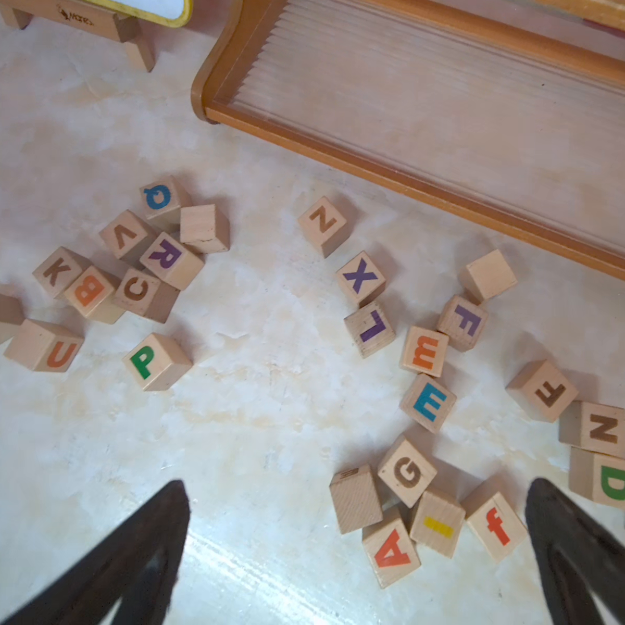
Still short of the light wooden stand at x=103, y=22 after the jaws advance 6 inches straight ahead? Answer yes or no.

Yes.

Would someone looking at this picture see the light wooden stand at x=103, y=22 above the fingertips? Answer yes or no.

Yes.

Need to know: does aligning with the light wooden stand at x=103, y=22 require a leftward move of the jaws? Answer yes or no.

Yes.

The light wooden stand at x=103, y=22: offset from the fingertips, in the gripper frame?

Left: 9.0 inches, then up: 6.2 inches, then forward: 12.7 inches.

